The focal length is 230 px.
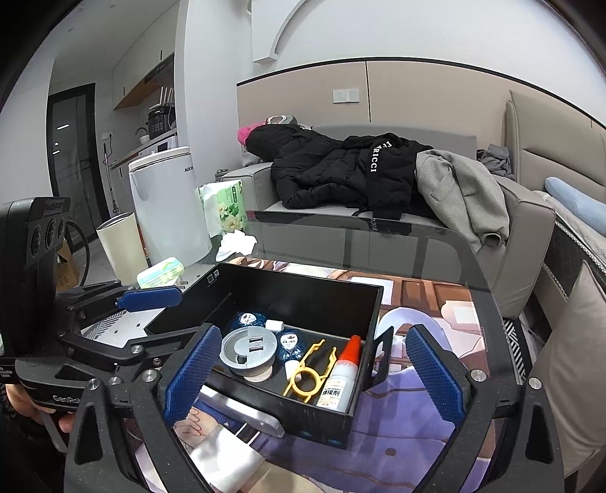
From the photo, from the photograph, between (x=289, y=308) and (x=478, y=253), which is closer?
(x=289, y=308)

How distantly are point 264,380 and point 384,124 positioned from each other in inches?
55.19

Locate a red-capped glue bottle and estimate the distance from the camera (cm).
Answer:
(343, 374), 17.5 cm

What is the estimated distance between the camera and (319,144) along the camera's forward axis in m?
1.07

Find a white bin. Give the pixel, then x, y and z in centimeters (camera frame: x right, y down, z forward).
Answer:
(167, 201), at (-25.9, -10.9, 34.2)

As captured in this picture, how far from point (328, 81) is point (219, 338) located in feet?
5.34

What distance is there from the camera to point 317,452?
0.436ft

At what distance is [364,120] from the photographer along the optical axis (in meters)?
1.24

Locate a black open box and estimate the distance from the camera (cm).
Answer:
(303, 292), 22.1 cm

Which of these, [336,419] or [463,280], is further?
[463,280]

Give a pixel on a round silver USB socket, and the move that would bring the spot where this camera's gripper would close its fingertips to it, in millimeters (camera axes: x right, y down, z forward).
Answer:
(246,347), offset (-65, 44, 75)

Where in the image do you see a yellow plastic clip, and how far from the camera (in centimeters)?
[309, 374], 19.7 centimeters

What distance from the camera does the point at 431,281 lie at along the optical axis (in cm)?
31.1

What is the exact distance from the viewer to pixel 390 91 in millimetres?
1070

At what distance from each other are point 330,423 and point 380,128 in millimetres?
1425

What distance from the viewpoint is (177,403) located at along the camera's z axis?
2.40 inches

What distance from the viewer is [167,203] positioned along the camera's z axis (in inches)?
13.55

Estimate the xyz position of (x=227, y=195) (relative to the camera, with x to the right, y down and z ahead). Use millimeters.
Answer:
(-190, -148, 471)

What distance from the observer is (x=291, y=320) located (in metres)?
0.25

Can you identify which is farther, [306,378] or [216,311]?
[216,311]

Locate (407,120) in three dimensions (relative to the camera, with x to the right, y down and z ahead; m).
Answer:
(0.565, -0.855, 1.124)

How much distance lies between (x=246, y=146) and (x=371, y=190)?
77.0cm
